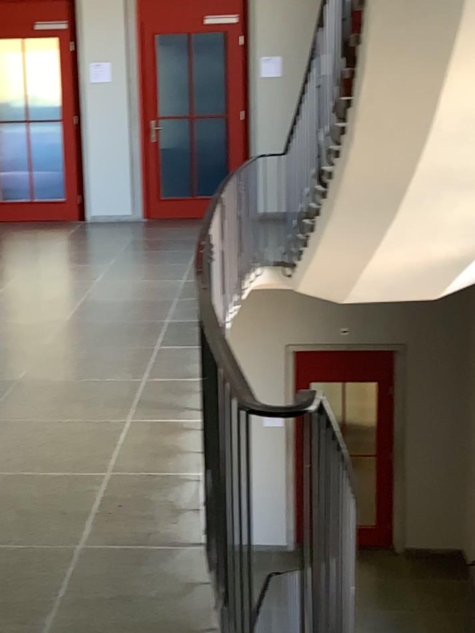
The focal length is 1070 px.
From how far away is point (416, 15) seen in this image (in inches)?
177

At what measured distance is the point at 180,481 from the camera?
14.0 ft

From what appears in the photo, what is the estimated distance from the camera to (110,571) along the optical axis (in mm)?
3509

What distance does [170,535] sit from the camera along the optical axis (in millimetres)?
3780
